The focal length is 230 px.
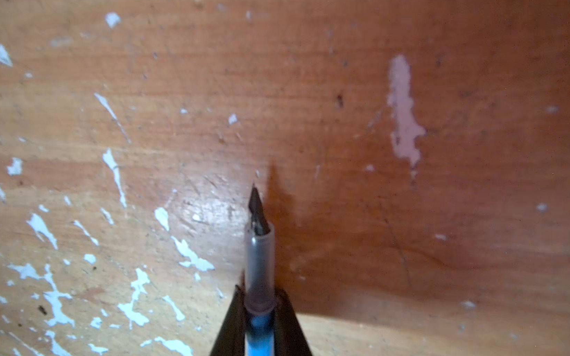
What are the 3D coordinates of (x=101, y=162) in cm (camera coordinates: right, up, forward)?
(-7.3, 0.6, 8.5)

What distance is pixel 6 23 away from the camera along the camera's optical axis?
0.228ft

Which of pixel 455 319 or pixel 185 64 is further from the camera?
pixel 455 319

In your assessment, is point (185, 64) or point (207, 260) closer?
point (185, 64)

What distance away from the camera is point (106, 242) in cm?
10.0

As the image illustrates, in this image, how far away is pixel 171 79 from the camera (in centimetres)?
7.1

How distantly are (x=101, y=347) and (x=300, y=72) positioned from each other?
0.178 m

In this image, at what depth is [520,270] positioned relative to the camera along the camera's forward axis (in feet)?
0.266

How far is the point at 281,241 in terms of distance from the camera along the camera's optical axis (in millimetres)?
88

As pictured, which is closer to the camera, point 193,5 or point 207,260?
point 193,5

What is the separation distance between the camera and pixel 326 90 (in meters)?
0.068

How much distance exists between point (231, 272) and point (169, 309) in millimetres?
43

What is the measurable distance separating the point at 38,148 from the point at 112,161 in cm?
3.6

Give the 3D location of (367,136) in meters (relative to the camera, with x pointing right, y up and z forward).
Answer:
(0.024, 0.012, 0.071)

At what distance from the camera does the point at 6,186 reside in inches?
3.77

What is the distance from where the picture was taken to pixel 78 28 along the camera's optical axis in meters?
0.068

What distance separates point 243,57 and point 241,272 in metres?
0.075

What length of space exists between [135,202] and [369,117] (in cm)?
9.1

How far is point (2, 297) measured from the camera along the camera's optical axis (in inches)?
5.01

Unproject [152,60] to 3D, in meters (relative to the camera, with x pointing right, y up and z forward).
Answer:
(-0.043, 0.035, 0.069)

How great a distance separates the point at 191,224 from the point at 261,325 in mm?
45
